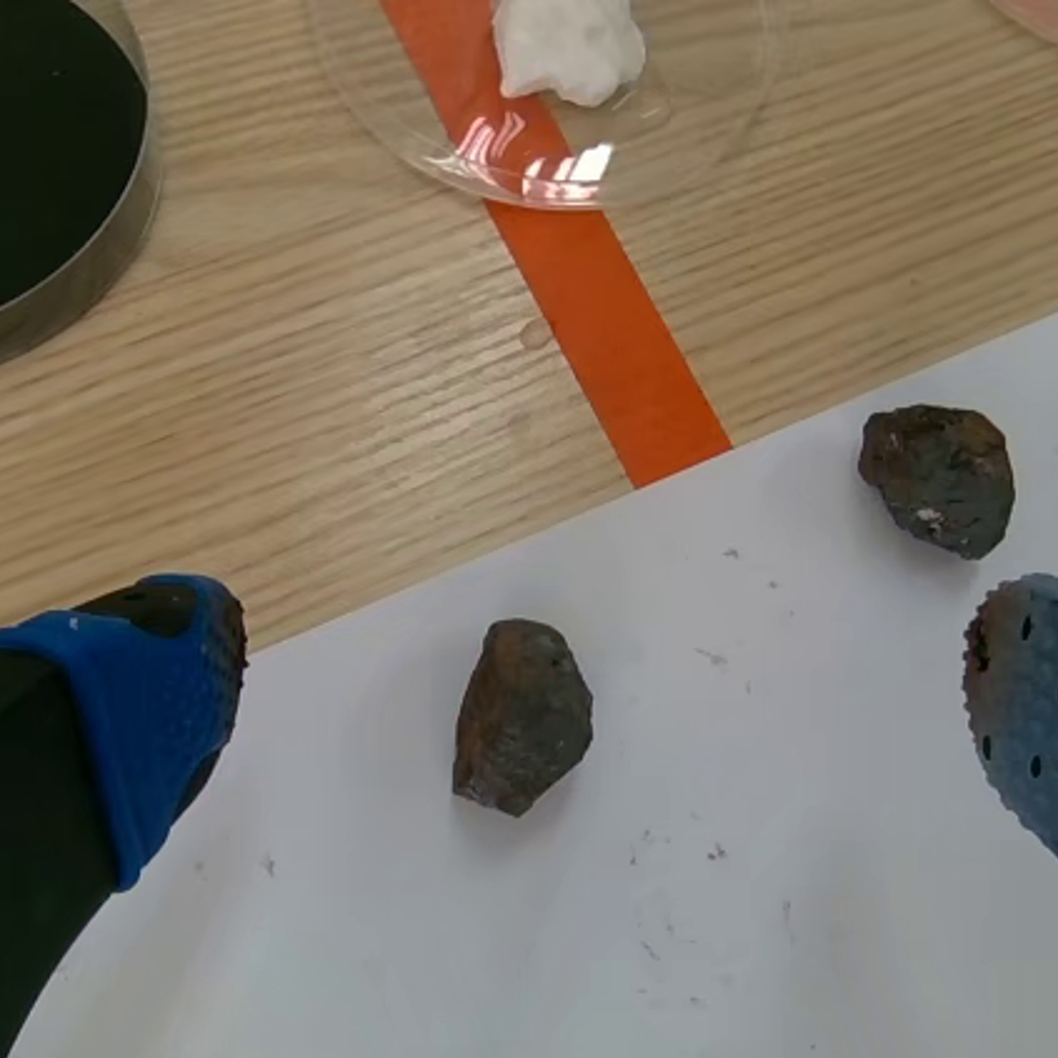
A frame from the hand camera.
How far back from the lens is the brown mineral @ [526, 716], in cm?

About 13 centimeters

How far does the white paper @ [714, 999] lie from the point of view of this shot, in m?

About 0.15 meters

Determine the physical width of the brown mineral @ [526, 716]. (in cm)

About 2 centimeters

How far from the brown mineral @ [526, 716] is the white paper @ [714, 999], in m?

About 0.05 meters

